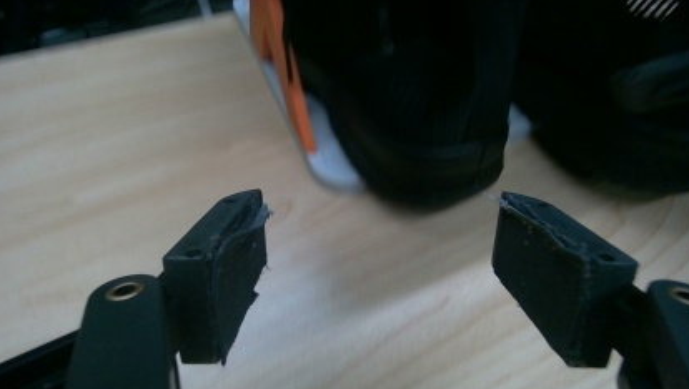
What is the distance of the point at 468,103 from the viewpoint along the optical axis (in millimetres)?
160

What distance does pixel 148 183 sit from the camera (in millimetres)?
226

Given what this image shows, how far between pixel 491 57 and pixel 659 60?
98 millimetres

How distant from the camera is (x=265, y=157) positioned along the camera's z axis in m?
0.243

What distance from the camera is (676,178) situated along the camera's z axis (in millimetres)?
208

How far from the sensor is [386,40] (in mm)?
205

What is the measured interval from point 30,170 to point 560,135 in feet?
1.132

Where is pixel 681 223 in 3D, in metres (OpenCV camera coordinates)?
(0.207, 0.018, 0.220)

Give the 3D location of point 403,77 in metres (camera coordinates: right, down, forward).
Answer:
(0.030, -0.059, 0.182)

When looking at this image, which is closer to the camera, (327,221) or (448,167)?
(448,167)

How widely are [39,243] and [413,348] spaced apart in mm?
210

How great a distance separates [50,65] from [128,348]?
0.346m

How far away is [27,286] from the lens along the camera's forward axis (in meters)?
0.185

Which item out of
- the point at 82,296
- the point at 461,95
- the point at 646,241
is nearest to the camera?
the point at 461,95

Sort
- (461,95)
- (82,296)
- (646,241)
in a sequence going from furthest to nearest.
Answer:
(646,241) > (82,296) > (461,95)

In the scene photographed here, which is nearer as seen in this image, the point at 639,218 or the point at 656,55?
the point at 656,55

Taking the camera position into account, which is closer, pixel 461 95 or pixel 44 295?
pixel 461 95

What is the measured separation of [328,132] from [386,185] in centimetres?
6.5

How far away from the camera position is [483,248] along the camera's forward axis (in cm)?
20.7

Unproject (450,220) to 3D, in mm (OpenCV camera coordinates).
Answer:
(64, 16, 217)

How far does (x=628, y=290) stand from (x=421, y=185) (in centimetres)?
12.6

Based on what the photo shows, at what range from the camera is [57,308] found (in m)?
0.179

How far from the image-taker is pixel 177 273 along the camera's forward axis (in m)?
0.064
